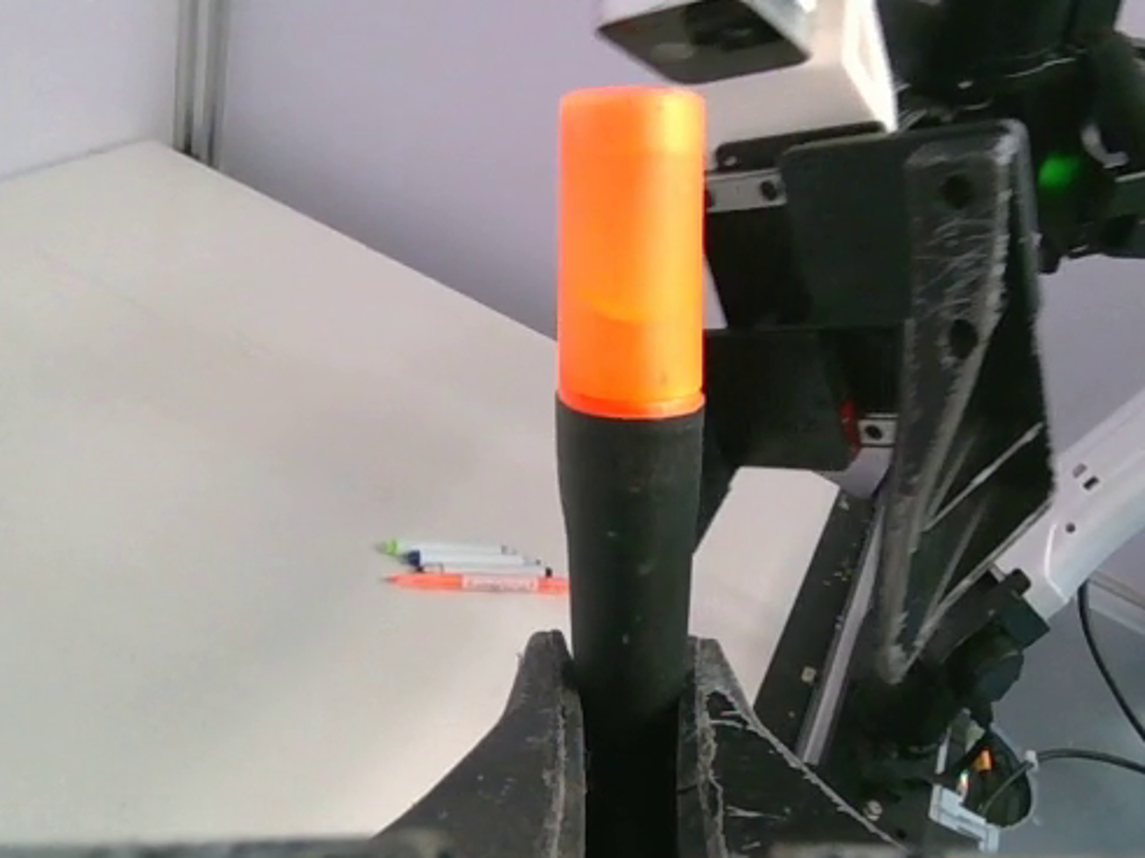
length (the orange cap) (cm) = 3.2
gripper opening for the orange cap (cm) = 1.5
